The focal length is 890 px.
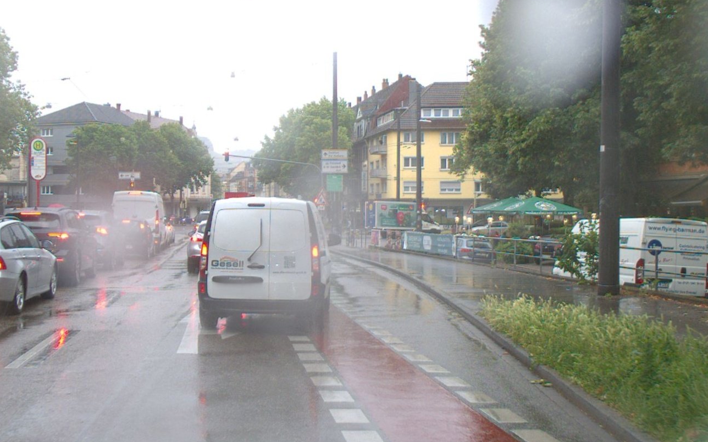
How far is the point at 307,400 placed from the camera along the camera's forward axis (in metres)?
11.4

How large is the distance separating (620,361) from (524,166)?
86.2ft

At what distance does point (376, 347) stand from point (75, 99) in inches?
2028

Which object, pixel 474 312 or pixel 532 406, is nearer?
pixel 532 406

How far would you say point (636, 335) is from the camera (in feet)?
29.1

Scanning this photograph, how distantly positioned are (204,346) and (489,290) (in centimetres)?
463

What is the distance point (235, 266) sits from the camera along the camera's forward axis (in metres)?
11.5

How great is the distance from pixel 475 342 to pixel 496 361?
1.53m

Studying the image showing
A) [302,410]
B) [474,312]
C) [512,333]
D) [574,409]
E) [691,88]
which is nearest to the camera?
[574,409]

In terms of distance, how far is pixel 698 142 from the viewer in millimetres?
25654

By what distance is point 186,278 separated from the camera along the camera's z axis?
11451mm

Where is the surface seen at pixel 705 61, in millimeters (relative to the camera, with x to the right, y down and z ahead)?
(9846, -4271, 25473)

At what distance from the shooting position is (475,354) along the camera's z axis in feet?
34.2

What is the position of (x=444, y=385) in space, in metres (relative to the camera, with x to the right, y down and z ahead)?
(0.84, 1.45, 8.29)

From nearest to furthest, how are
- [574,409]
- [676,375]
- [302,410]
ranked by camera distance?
[676,375] < [574,409] < [302,410]

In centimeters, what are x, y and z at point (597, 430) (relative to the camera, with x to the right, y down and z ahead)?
(184, 152, 685)

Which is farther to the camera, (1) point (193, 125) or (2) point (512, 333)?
(1) point (193, 125)

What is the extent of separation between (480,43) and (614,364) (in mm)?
59083

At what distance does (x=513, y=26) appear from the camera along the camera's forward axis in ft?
123

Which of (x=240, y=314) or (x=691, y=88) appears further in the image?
(x=691, y=88)

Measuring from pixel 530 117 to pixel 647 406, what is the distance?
1109 inches

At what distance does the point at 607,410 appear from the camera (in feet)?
23.4

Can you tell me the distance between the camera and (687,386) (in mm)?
6529
